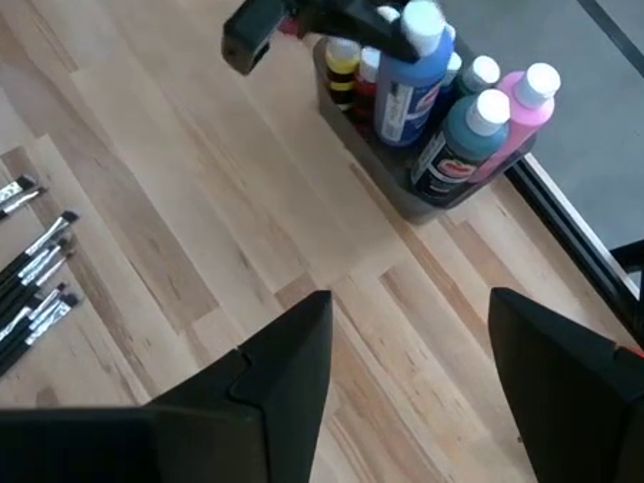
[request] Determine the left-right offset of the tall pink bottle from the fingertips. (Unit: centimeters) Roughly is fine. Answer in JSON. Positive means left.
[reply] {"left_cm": -10}
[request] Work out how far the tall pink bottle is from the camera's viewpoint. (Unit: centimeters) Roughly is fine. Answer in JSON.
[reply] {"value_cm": 35}
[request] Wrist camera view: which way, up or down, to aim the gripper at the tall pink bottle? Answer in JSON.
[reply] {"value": "up"}
